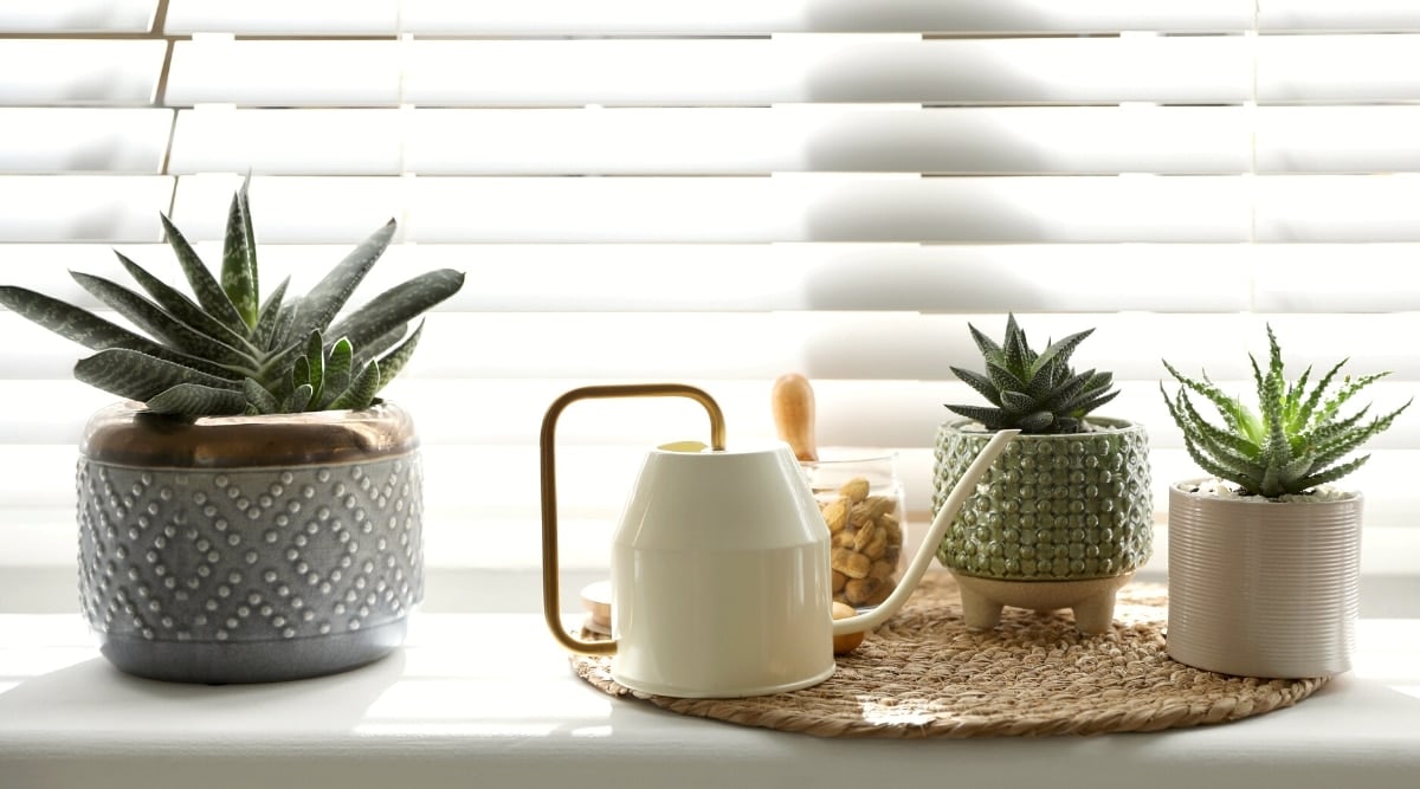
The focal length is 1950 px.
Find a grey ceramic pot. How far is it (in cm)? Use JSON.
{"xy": [250, 542], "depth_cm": 104.5}
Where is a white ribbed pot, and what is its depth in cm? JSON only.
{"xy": [1263, 583], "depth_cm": 103.6}
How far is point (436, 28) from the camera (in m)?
1.251
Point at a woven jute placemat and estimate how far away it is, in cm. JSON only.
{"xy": [999, 680], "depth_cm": 105.6}
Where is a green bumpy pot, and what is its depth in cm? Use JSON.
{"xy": [1049, 504], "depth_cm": 110.2}
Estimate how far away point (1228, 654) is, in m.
1.049
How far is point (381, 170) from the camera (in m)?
1.253
